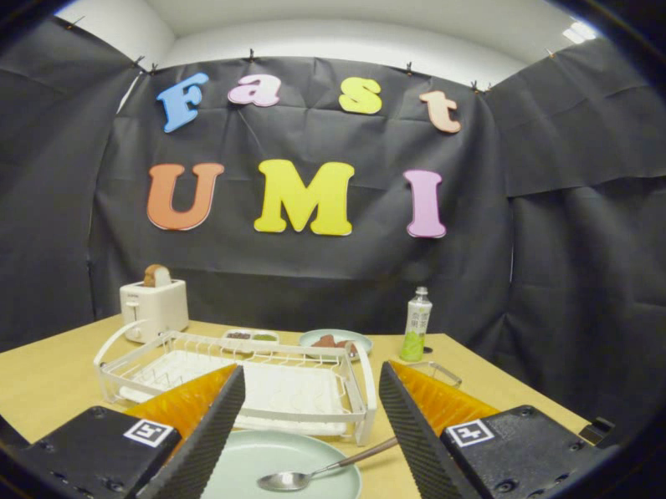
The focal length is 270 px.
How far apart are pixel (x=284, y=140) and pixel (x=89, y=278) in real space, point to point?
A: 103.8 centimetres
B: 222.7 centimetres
A
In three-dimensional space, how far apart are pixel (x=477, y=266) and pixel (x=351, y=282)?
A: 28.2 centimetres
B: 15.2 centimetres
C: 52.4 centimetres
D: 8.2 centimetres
C
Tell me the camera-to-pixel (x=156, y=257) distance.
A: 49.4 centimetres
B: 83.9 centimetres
B
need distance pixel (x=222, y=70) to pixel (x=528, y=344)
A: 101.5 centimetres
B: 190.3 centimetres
B
